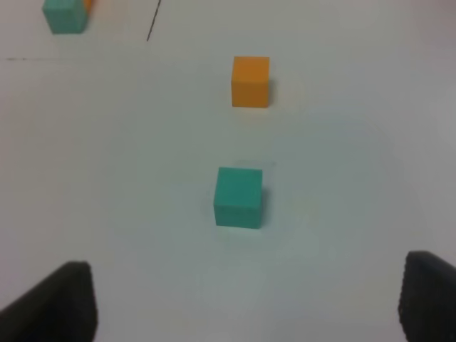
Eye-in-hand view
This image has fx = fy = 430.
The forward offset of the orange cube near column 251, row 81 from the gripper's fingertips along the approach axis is 35.9 centimetres.
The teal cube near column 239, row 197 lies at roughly 36.9 centimetres from the camera.
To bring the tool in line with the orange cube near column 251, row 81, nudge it right.
